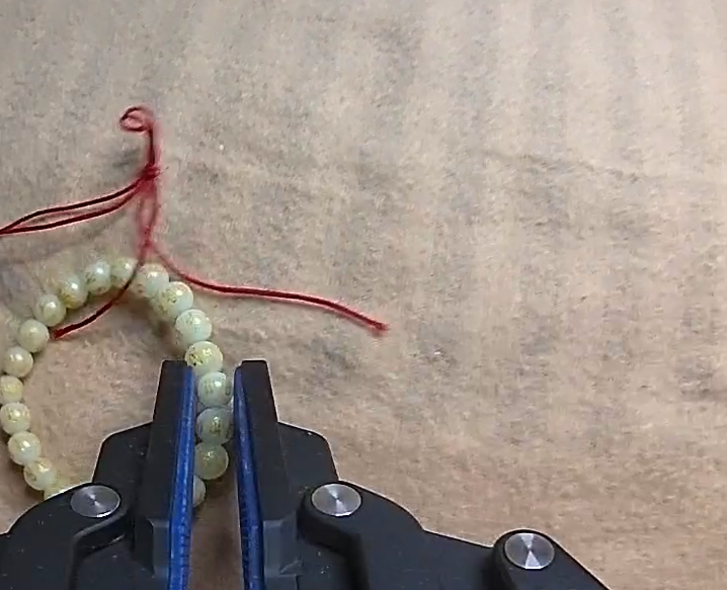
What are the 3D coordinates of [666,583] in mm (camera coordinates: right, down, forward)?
(72, 65, 119)

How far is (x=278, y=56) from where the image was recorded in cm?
16.0

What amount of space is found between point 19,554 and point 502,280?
111 mm

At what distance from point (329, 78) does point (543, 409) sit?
0.323 ft

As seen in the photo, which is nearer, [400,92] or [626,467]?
[626,467]

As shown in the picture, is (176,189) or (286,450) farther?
(176,189)

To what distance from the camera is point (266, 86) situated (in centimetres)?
15.7

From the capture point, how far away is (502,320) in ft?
0.453

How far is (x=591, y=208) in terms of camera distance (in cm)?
14.6

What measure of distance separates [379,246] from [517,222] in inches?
1.34

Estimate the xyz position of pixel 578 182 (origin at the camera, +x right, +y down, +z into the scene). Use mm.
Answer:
(55, -26, 148)

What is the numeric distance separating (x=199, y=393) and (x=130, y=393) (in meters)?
0.020

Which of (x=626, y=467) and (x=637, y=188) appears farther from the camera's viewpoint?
(x=637, y=188)

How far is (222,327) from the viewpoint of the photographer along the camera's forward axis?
0.137 metres

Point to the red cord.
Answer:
(151,194)

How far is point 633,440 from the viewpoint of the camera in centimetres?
12.9

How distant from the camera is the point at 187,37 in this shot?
163 millimetres

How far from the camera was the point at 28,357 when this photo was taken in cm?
13.2

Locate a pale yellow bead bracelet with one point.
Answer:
(65, 301)
